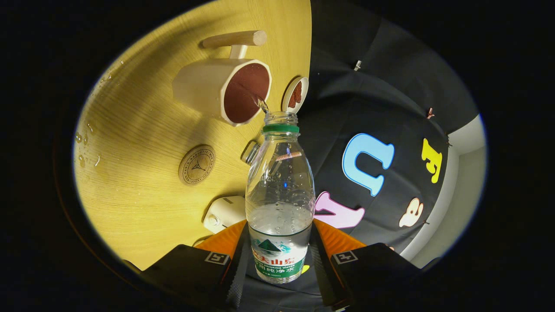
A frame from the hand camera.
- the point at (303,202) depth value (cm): 10
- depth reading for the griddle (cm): no griddle visible
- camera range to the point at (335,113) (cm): 71
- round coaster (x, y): (197,164)
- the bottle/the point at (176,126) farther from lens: point at (176,126)
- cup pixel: (223,91)
